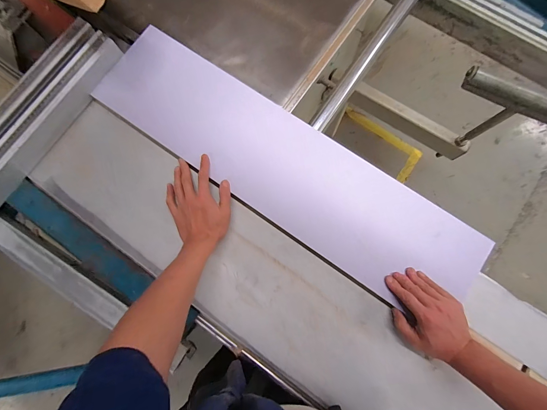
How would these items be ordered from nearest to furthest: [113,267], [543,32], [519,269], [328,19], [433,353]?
[433,353], [113,267], [328,19], [543,32], [519,269]

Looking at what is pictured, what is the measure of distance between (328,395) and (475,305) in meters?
0.315

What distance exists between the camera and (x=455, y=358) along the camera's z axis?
43.8 centimetres

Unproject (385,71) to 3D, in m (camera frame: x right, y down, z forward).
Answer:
(0.581, -0.692, 1.413)

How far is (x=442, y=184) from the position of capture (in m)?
1.329

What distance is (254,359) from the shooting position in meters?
0.524

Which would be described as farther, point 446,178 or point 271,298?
point 446,178

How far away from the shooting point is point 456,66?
4.849ft

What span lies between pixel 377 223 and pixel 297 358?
0.957ft

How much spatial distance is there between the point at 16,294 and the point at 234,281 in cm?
139.8

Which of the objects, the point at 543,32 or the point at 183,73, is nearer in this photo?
the point at 183,73

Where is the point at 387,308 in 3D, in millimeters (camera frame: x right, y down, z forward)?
(213, 194, 514)

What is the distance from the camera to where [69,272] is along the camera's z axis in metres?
0.541

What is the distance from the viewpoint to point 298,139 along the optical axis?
558 mm

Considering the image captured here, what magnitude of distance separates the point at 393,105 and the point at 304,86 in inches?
15.58

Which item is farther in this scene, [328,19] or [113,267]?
[328,19]

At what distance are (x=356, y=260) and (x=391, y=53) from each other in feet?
4.295

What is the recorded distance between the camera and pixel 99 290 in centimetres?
54.1

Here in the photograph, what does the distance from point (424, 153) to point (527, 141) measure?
0.507 metres

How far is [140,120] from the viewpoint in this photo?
1.820ft

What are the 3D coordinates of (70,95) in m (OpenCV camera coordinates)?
(-0.415, -0.225, 0.564)

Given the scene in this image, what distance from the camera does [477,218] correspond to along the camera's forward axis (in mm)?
1314

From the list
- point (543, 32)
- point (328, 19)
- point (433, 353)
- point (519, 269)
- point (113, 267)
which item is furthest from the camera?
point (519, 269)
